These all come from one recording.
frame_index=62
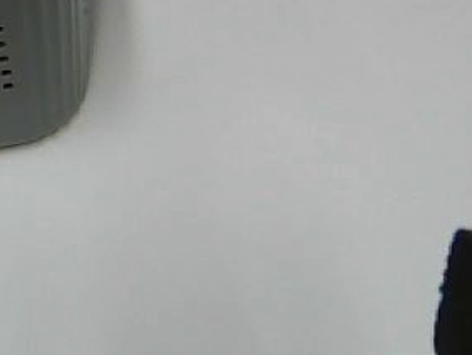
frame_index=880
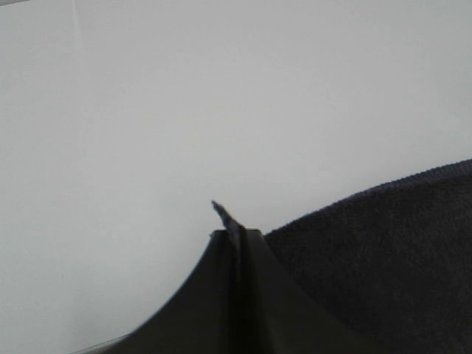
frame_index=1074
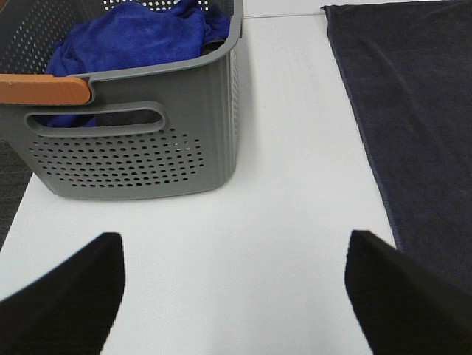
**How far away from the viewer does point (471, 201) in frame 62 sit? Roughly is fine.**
439 millimeters

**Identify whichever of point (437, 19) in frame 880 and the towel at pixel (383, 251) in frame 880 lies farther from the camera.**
Point (437, 19) in frame 880

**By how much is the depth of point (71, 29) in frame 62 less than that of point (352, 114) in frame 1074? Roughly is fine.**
139 millimeters

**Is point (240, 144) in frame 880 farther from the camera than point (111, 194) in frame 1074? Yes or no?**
No

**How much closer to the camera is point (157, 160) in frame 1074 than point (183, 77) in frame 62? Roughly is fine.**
92 millimeters

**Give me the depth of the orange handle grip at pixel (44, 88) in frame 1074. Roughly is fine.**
283 millimeters

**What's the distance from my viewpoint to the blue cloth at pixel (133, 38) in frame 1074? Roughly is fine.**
468 millimeters

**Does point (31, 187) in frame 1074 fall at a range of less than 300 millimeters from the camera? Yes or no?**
No

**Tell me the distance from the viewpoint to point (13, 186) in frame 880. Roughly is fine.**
273 millimeters

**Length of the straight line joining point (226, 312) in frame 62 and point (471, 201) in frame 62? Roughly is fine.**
138 millimeters

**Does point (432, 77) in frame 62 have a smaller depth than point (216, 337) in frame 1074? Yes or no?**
No

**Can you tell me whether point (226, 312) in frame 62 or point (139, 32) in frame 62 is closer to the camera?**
Point (226, 312) in frame 62

